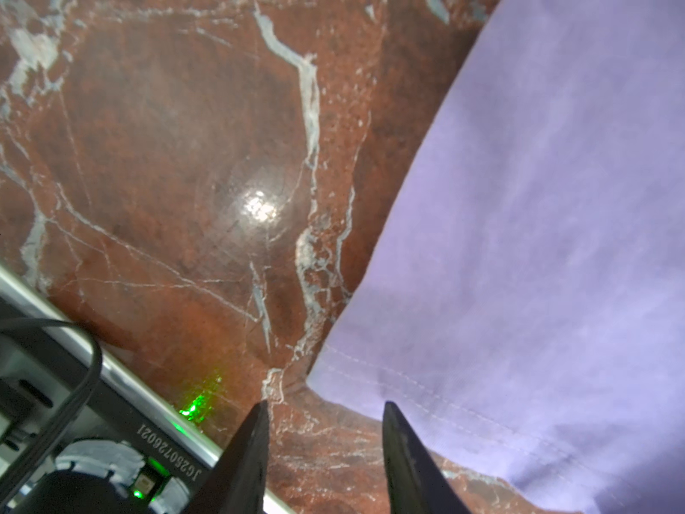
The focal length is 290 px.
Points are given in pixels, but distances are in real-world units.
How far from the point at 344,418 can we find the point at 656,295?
0.341ft

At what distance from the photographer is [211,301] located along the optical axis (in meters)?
0.101

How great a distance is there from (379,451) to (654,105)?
13.0cm

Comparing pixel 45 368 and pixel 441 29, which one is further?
pixel 45 368

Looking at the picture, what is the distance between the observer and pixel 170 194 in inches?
3.51

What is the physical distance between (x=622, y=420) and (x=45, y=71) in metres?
0.210

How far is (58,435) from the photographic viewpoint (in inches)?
3.69

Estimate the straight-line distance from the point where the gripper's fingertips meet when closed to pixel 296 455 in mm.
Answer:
43

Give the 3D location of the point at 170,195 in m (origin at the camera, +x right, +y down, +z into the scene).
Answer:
(-0.056, -0.019, 0.089)

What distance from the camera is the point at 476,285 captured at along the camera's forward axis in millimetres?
91

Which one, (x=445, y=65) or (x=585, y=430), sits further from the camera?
(x=585, y=430)

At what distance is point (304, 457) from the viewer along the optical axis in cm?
12.3

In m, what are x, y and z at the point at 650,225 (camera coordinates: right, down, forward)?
(0.081, -0.008, 0.082)

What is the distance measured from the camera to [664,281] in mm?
86

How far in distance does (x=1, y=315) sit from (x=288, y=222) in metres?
0.121

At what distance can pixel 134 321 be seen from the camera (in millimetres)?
107

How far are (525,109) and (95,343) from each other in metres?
0.161

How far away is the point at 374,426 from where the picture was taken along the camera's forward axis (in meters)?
0.114

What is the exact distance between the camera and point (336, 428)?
116 mm

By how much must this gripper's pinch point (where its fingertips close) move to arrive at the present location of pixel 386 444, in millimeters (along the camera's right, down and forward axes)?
(20, 3, -5)

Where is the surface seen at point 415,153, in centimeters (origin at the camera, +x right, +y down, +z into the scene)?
(2.0, -2.6, 8.0)

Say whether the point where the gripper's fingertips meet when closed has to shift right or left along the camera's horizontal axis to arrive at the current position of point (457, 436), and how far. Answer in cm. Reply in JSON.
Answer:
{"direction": "right", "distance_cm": 5.0}

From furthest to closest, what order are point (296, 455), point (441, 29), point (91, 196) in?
point (296, 455) > point (91, 196) > point (441, 29)

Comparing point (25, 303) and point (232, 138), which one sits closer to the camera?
point (232, 138)

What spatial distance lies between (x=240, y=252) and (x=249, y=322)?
0.083 ft

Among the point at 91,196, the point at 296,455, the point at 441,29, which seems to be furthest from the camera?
the point at 296,455

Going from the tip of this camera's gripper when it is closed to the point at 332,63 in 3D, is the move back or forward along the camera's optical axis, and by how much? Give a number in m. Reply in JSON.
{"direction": "back", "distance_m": 0.020}
